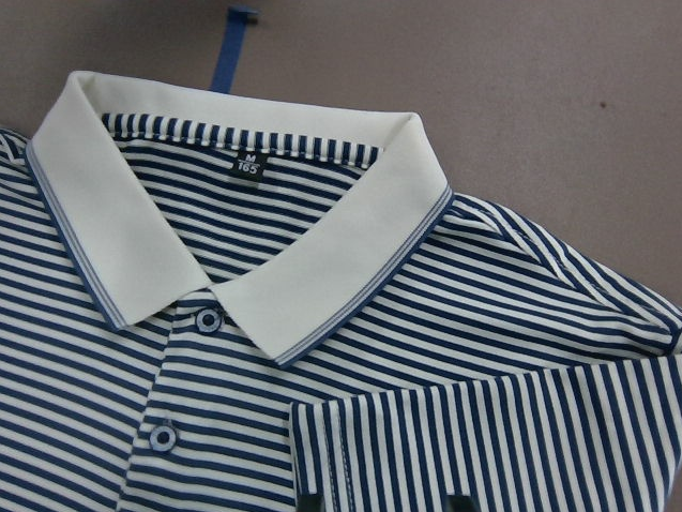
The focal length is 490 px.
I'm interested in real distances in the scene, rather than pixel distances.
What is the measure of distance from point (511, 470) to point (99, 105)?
241mm

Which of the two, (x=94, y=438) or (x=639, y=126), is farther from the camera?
(x=639, y=126)

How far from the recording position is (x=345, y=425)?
0.672 ft

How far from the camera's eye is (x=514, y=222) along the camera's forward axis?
0.225 m

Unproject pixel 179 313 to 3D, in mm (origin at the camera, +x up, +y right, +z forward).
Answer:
(-25, -69, 213)

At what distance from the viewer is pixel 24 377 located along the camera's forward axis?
209 millimetres

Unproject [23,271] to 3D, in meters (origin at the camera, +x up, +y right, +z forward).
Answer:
(-0.007, -0.141, 0.220)

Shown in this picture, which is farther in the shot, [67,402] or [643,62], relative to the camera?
[643,62]

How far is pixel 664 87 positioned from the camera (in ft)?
0.801

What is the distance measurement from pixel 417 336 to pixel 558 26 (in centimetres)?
17.4

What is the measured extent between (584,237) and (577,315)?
37 mm

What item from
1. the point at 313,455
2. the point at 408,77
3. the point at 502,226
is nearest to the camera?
the point at 313,455

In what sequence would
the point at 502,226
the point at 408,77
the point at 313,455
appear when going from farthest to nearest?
the point at 408,77, the point at 502,226, the point at 313,455

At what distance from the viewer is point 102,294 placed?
21.1 centimetres

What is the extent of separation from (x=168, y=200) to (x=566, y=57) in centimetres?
20.8

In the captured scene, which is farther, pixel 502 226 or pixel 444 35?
pixel 444 35

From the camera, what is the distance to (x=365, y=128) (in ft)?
0.763

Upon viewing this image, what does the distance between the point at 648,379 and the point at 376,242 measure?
0.417 ft

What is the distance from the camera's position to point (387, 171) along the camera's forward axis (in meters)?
0.226

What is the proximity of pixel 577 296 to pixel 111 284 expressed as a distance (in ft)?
0.668

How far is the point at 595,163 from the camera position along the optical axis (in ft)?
0.771

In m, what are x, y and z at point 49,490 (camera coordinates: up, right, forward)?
(-0.094, -0.117, 0.199)

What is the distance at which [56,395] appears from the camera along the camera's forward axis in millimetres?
208
